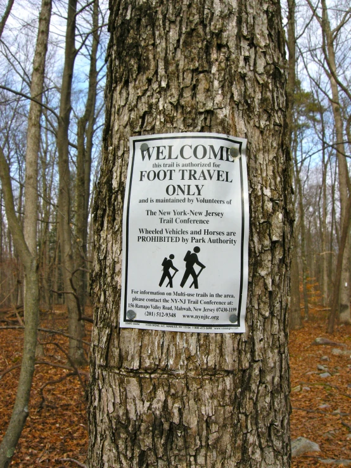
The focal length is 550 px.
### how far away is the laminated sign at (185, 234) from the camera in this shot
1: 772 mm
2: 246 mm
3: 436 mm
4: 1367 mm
1

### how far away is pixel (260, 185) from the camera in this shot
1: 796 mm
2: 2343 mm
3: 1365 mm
1

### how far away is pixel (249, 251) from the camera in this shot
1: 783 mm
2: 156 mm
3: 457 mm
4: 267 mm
1

